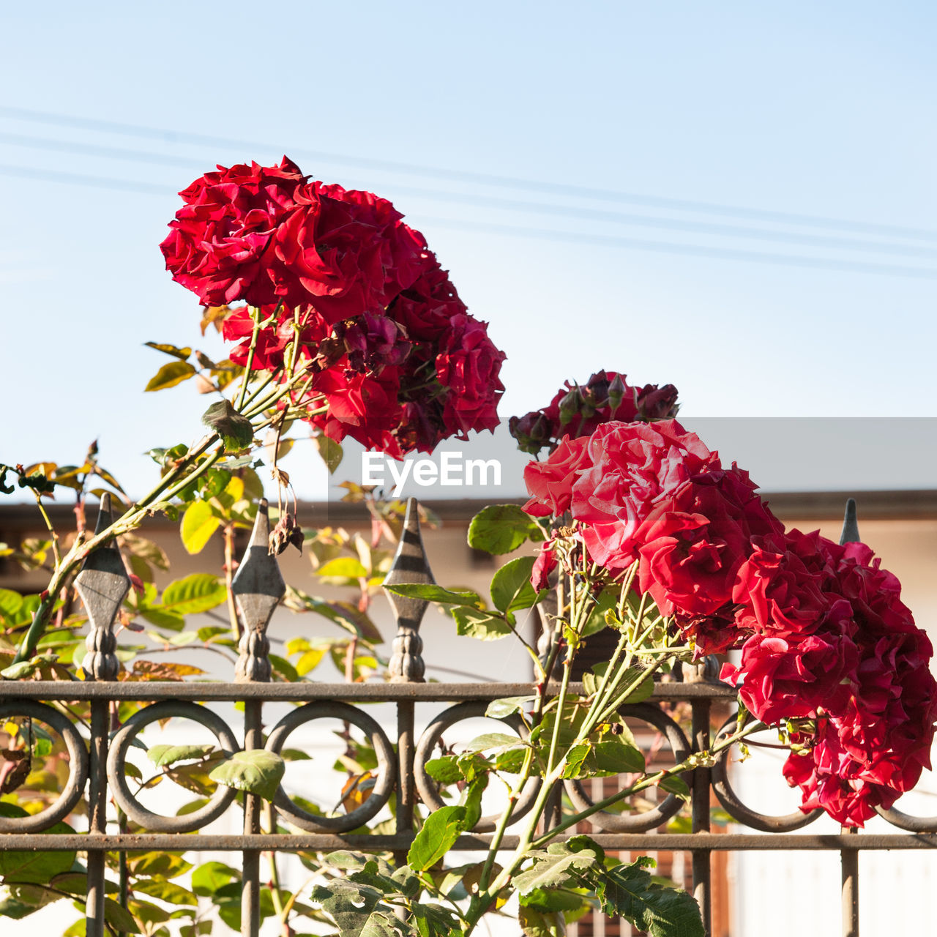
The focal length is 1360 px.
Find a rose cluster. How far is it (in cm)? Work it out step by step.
Location: (338, 304)
Edges: (189, 186), (493, 427)
Span in pixels = √((493 − 189)² + (427 − 186)²) = 388 px
Actual span ≈ 26.6 cm
Distance from the camera = focal length × actual span / span in pixels = 1360 × 26.6 / 388 = 93.2 cm
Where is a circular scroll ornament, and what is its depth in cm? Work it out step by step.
Location: (121, 762)
Edges: (162, 832), (174, 701)
Span in pixels = √((174 − 162)² + (832 − 701)²) = 132 px
Actual span ≈ 9.9 cm
Distance from the camera = focal length × actual span / span in pixels = 1360 × 9.9 / 132 = 102.0 cm
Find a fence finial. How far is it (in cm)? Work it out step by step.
Location: (103, 599)
Edges: (99, 679), (105, 492)
Span in pixels = √((105 − 99)² + (679 − 492)²) = 187 px
Actual span ≈ 14.5 cm
Distance from the camera = focal length × actual span / span in pixels = 1360 × 14.5 / 187 = 105.5 cm
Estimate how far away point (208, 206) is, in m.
0.911
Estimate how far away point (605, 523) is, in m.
0.839
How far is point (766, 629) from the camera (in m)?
0.816
